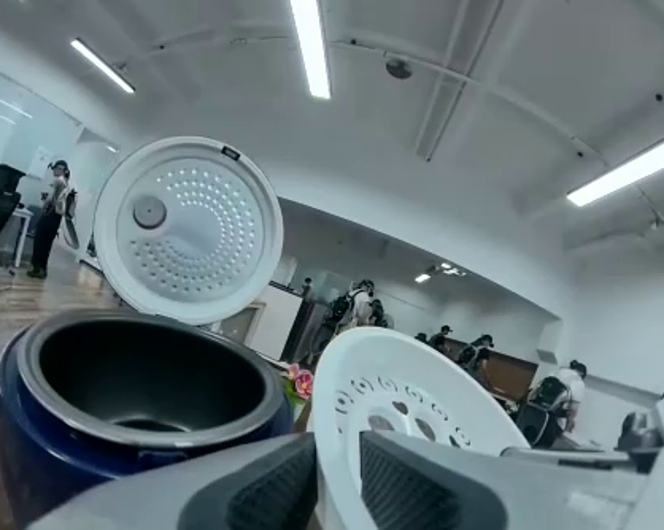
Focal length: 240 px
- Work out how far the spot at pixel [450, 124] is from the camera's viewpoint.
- 8.0 ft
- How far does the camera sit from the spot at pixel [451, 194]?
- 9.7 ft
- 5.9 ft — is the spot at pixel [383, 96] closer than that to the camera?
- no
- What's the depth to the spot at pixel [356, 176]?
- 10.2 ft
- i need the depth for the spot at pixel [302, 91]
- 10.6 ft
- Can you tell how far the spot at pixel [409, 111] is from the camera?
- 8.9 ft
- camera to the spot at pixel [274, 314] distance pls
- 9.4 ft
